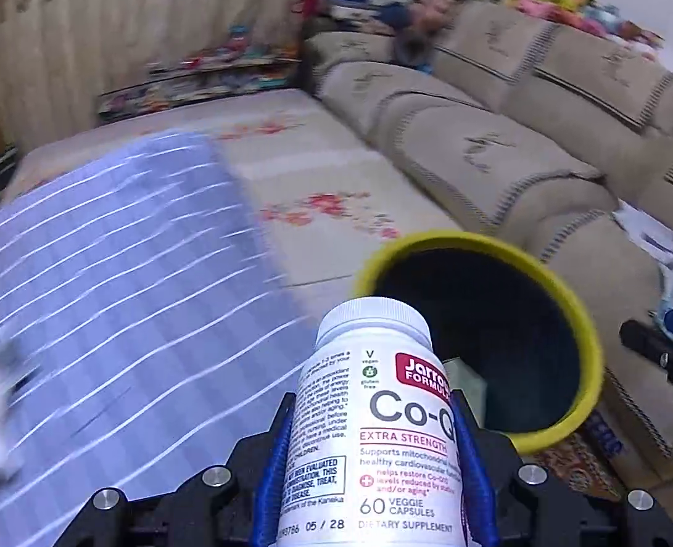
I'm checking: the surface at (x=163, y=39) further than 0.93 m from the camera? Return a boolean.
true
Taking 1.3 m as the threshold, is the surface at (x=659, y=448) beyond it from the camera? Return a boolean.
false
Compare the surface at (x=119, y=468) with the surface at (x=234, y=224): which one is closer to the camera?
surface at (x=119, y=468)
